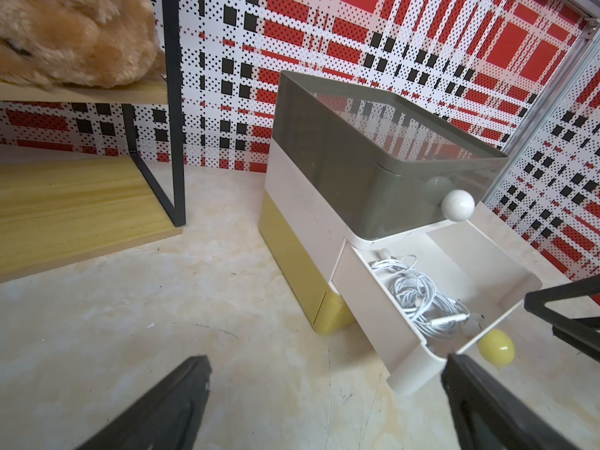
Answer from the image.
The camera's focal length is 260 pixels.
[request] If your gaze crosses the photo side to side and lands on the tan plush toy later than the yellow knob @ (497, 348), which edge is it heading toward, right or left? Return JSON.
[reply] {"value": "left"}
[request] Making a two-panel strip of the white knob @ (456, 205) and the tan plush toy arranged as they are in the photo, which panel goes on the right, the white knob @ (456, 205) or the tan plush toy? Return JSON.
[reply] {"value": "the white knob"}
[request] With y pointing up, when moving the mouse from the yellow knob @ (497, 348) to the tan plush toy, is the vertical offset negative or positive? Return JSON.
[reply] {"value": "positive"}
